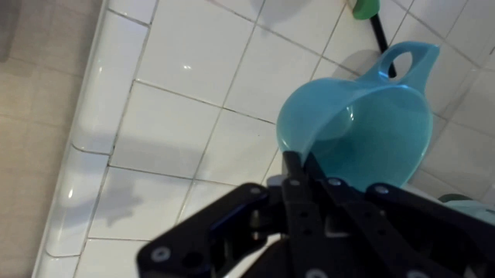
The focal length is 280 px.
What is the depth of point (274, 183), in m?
0.136
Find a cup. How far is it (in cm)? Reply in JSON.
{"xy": [371, 139], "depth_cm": 22.0}
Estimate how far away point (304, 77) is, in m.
0.413
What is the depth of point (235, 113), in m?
0.392
